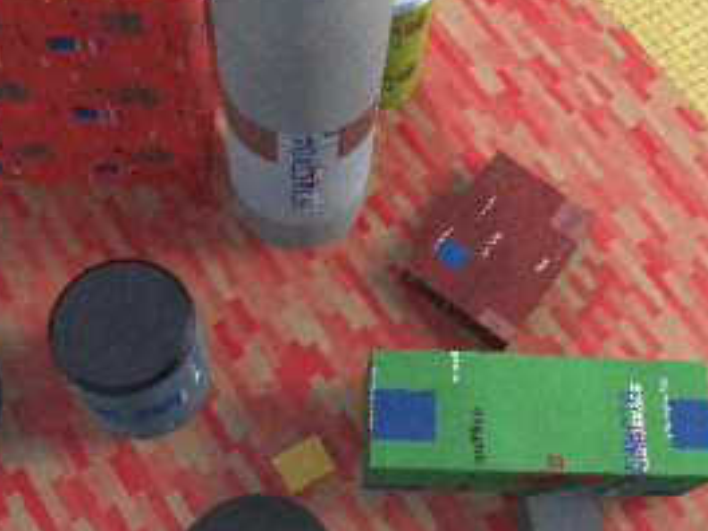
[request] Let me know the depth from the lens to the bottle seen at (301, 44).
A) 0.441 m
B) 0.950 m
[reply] A
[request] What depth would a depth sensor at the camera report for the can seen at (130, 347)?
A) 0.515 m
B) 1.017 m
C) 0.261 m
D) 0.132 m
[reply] A
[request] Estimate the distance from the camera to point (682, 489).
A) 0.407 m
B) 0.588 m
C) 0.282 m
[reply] B
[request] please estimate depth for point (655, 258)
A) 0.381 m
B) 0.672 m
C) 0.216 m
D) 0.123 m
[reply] B
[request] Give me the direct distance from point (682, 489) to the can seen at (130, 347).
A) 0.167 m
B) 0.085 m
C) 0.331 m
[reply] C
